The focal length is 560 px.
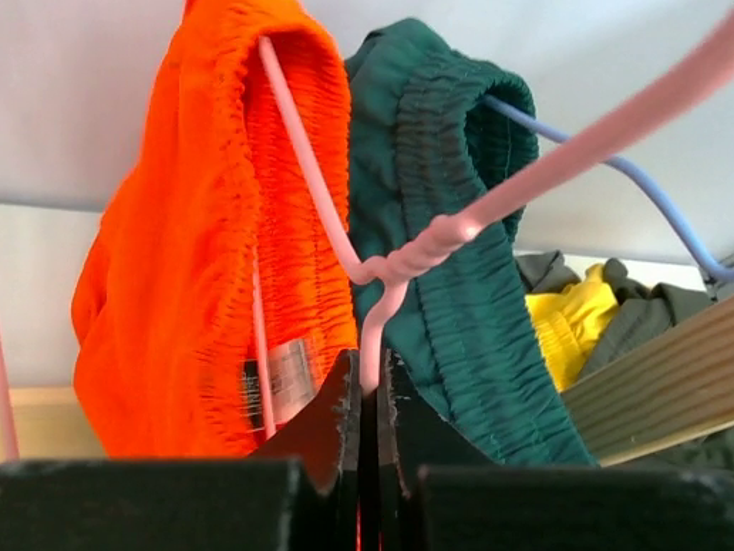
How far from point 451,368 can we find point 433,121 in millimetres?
105

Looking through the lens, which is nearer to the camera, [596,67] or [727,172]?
[596,67]

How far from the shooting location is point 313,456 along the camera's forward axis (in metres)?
0.080

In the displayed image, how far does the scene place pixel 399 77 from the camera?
0.240m

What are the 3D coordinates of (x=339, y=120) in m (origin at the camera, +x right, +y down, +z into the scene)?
(-0.010, -0.053, 0.193)

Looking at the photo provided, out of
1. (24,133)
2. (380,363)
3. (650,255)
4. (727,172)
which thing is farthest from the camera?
(650,255)

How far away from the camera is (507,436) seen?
0.230 m

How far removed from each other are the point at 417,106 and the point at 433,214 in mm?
46

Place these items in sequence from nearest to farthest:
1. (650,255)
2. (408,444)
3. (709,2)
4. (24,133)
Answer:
(408,444) < (709,2) < (24,133) < (650,255)

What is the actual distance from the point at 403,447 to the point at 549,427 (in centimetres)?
16.5

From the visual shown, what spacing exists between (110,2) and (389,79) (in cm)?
27.1

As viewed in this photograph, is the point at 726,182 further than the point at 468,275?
Yes

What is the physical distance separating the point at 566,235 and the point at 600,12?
0.372 metres

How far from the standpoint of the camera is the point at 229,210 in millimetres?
177

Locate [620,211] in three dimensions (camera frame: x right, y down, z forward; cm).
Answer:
(33.0, -8.3, 71.9)

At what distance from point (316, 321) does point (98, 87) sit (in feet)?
1.264

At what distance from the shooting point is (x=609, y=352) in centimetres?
50.1

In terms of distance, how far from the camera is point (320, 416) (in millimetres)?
97

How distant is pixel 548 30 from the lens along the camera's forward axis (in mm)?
444

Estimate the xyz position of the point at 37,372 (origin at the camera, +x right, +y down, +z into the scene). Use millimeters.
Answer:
(-309, 91, 521)

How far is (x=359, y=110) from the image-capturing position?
25.6 centimetres

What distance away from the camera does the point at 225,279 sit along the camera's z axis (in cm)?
17.8

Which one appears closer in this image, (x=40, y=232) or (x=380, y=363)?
(x=380, y=363)
